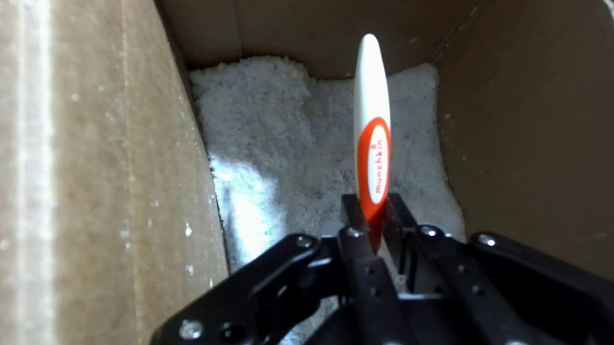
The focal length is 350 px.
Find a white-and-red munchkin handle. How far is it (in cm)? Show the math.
Position in the image: (371, 103)
Edges: (354, 141), (390, 140)
Apparent size = √((390 - 354)² + (141 - 140)²) = 36 px
True size ≈ 1.5 cm
Depth = focal length · true size / apparent size = 350 · 1.5 / 36 = 14.6 cm
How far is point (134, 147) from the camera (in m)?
0.089
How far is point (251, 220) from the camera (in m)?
0.236
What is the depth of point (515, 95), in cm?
16.1
